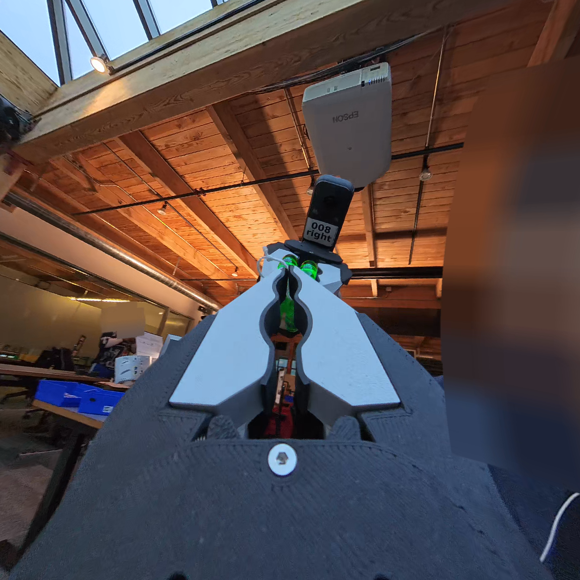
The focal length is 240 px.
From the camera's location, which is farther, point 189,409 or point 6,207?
point 6,207

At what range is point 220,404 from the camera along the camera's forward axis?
0.064 meters

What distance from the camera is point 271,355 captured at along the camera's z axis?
0.078m

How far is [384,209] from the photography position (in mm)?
3366

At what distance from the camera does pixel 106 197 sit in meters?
3.685

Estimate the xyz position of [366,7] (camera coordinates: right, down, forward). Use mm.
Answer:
(405, -1499, 1293)

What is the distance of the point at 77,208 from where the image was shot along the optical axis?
4378 mm

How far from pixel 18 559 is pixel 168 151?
3.554 m

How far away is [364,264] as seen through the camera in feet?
15.637

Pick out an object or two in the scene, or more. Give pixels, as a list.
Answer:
- white string (267, 258)

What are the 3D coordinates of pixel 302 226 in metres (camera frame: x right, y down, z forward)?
(0.209, -1.037, 3.969)

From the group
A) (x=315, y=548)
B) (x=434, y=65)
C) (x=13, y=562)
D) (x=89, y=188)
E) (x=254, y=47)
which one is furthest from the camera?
(x=89, y=188)

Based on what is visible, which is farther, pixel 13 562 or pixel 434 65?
pixel 434 65

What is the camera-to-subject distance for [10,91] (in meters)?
2.712

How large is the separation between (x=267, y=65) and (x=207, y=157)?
5.587 feet

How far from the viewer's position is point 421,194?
3.020 meters

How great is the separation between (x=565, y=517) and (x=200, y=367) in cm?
33.9

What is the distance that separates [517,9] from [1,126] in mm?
4439
